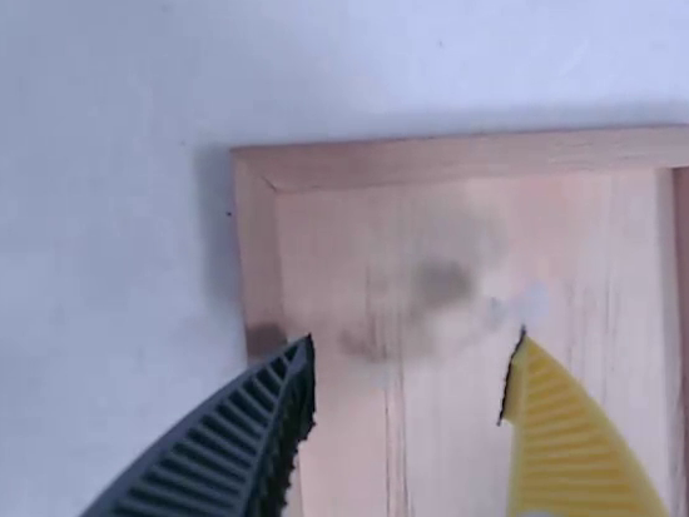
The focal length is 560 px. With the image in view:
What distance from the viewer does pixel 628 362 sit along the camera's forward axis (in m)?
0.15

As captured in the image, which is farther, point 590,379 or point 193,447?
point 590,379

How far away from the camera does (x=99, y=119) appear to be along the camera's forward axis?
12.6 cm

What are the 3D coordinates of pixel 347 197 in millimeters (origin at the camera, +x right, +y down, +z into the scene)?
(1, -15, 134)

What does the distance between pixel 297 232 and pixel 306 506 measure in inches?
2.62

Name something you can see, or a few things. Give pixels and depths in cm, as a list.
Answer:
- wooden tray [474, 153]: 13.3 cm

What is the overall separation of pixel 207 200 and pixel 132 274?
2.4 centimetres

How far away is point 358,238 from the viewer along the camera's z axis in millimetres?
135

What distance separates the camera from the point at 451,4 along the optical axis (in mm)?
135

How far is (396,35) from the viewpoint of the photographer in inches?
5.26

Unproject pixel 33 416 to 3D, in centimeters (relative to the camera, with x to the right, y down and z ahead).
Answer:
(-7.0, 3.5, 12.8)

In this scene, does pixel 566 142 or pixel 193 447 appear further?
pixel 566 142

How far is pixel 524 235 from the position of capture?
141 mm

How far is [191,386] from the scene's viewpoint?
13.2cm

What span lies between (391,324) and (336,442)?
32mm

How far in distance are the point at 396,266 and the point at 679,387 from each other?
0.08 meters

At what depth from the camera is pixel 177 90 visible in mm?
128
